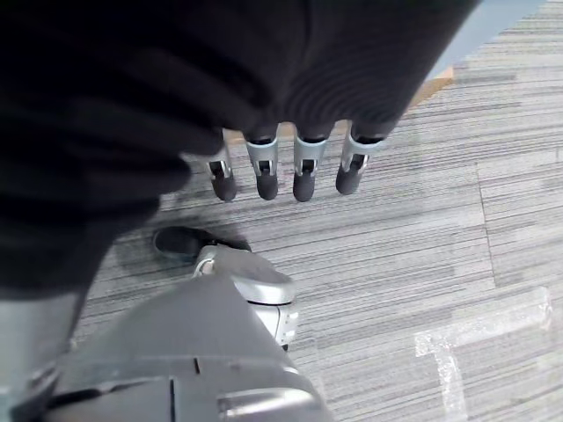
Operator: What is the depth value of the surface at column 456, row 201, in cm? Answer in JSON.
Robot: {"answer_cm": 63.7}
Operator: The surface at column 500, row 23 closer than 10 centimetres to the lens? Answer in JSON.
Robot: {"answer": false}
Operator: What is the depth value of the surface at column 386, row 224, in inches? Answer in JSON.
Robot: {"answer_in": 24.2}
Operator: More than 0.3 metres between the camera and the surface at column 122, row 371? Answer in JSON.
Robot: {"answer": false}
